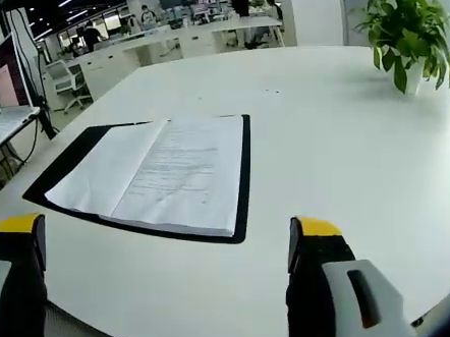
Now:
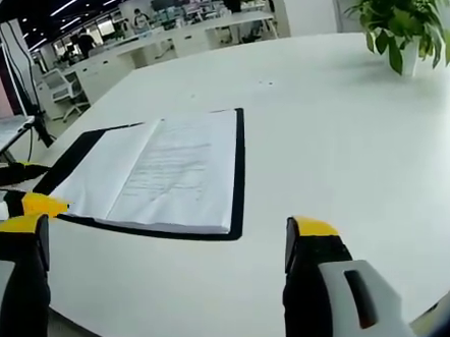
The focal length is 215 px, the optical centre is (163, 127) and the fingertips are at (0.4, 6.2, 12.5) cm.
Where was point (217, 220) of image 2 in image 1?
[222, 223]
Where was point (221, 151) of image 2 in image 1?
[227, 156]
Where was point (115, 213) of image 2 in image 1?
[120, 211]
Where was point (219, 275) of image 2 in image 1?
[222, 276]
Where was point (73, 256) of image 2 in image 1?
[76, 252]
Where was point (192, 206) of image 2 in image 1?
[199, 208]
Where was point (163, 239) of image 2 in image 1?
[168, 239]
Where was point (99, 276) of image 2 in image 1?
[102, 273]
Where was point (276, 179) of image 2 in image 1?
[280, 186]
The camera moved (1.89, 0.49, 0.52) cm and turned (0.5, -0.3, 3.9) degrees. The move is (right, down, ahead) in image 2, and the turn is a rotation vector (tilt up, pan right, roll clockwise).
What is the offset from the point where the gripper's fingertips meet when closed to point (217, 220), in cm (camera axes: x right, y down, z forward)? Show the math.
Match in image 1: (222, 223)
Lens distortion: too large to triangulate
Depth by eye ≈ 23.8 cm
Right of the camera ≈ 6.5 cm
Down from the camera ≈ 11.4 cm
Offset = (right, down, depth) − fingertips = (6.5, 11.4, 23.8) − (0.4, 6.2, 12.5) = (6.1, 5.2, 11.3) cm
Would closing now pinch that exact spot? no
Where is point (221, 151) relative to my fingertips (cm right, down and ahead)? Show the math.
Match in image 1: (227, 156)
Lens distortion: small
Corrected for the turn = (227, 156) rotated by (-0.5, 0.3, -3.9) degrees = (230, 153)
Disparity in x = 230 − 221 = 9 px, too small to triangulate
Depth by eye ≈ 35.0 cm
Right of the camera ≈ 9.7 cm
Down from the camera ≈ 4.1 cm
Offset = (right, down, depth) − fingertips = (9.7, 4.1, 35.0) − (0.4, 6.2, 12.5) = (9.3, -2.1, 22.5) cm
Would closing now pinch that exact spot? no
